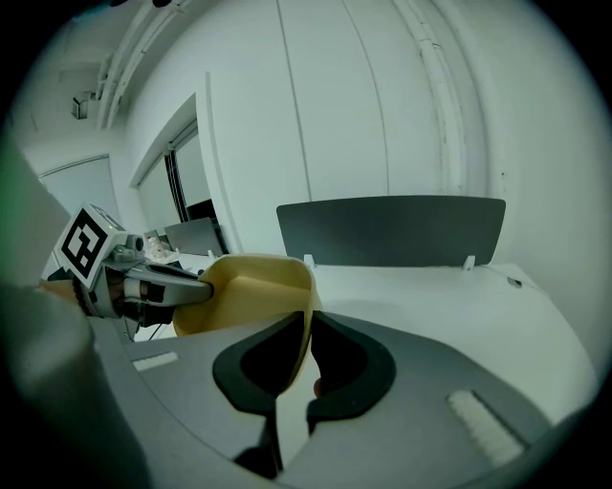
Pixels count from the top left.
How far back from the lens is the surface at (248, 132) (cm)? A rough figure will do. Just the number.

53

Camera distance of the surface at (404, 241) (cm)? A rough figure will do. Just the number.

41

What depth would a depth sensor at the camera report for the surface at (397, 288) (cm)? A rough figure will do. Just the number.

38

